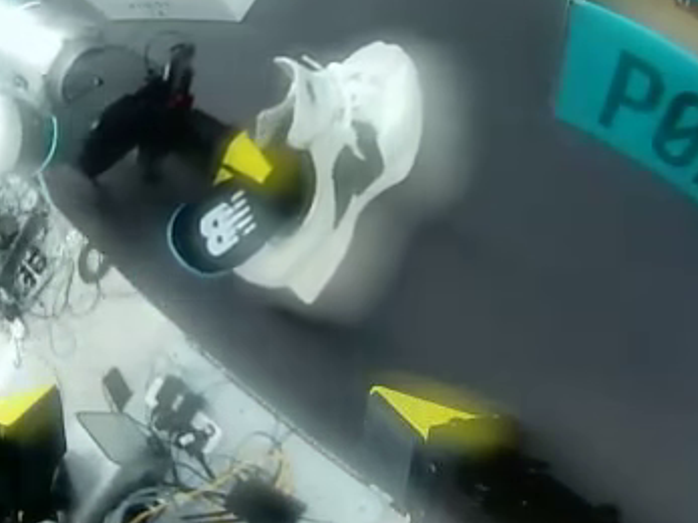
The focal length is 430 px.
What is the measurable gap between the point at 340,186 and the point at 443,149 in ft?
0.421

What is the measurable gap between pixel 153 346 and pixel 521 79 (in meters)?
1.317

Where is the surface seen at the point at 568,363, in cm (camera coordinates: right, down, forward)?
(20.2, 8.8, 33.6)

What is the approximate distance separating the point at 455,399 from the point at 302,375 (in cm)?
14.6

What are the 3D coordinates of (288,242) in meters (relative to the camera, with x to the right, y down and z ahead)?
(-0.049, -0.015, 0.340)

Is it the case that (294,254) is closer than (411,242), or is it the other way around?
(294,254)

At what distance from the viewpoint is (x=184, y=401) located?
1.070 meters

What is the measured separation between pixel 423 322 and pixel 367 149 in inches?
6.31

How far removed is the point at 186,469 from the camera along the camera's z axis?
1.037 meters

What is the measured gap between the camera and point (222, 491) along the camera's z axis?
98.2 centimetres

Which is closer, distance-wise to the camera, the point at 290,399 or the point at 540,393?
the point at 540,393

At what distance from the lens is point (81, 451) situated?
0.894 meters

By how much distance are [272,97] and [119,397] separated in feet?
4.062

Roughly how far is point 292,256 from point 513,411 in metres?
0.238

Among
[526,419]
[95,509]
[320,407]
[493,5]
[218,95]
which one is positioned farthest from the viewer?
[95,509]

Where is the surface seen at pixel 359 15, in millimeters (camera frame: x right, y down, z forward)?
(32, -312, 486)

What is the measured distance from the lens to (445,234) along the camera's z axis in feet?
1.291

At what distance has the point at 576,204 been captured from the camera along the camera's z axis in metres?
0.367

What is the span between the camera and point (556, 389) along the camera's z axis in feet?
1.094

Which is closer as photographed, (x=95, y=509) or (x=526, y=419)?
(x=526, y=419)

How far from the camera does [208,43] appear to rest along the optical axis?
548mm

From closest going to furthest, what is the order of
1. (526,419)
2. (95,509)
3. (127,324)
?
(526,419) < (95,509) < (127,324)

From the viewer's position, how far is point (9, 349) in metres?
1.488
